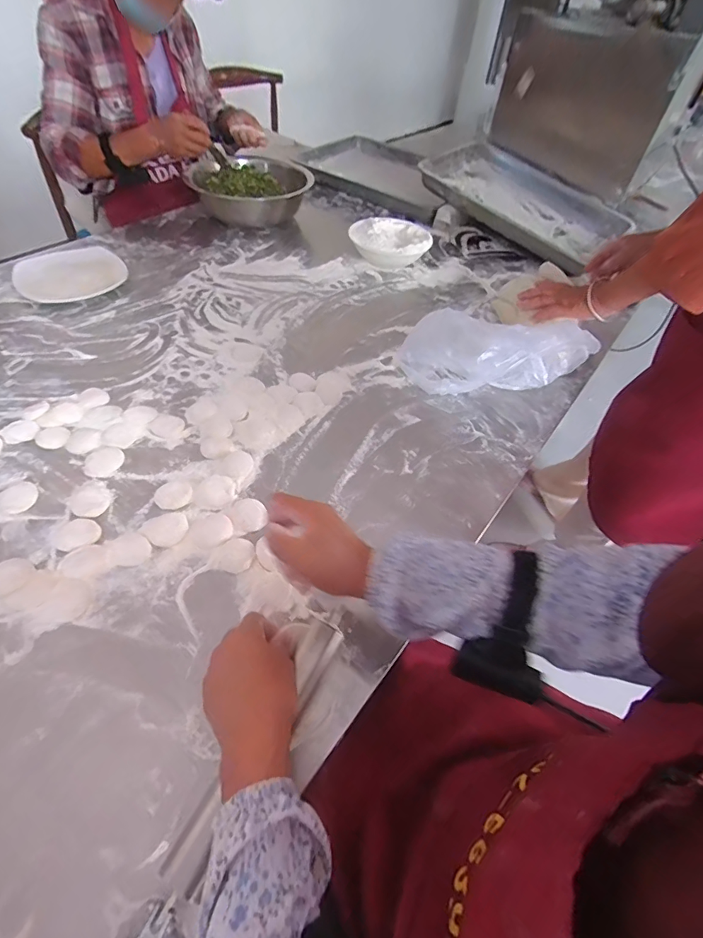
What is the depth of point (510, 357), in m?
0.62
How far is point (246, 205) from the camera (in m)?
0.95
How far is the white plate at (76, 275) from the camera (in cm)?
79.2
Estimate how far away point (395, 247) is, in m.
0.86
